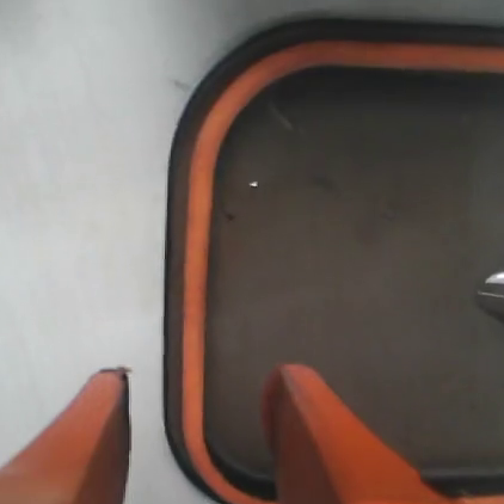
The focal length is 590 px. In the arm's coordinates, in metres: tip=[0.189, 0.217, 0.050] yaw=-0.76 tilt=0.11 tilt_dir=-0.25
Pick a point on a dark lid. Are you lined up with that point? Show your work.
Dark lid: pixel (366, 256)
Going straight down, the gripper lands at: (186, 305)
Offset right in the image ≈ 0.057 m
Offset up in the image ≈ 0.013 m
Image right, in the arm's axes = (cos(yaw), sin(yaw)) = (cos(-0.76), sin(-0.76)) = (0.725, -0.689)
Image up, in the arm's axes = (-sin(yaw), cos(yaw)) = (0.689, 0.725)
Move = offset right × image right + offset up × image up = 0.057 × (0.725, -0.689) + 0.013 × (0.689, 0.725) = (0.050, -0.030) m
Target = tip + move = (0.189, 0.217) + (0.050, -0.030) = (0.239, 0.187) m
Distance to move = √(0.050² + (-0.030)²) = 0.058 m
Lined up (within 0.02 m)? 0.058 ≥ 0.02, so no
